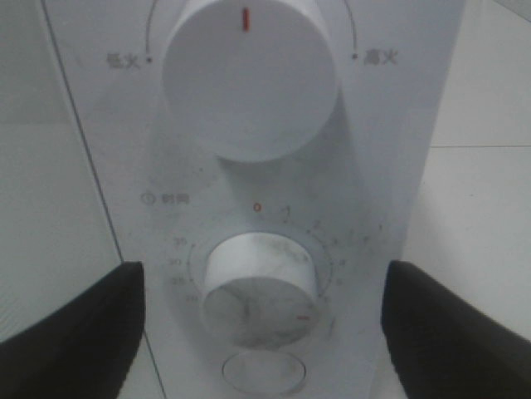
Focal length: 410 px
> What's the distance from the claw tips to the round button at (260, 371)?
~76mm
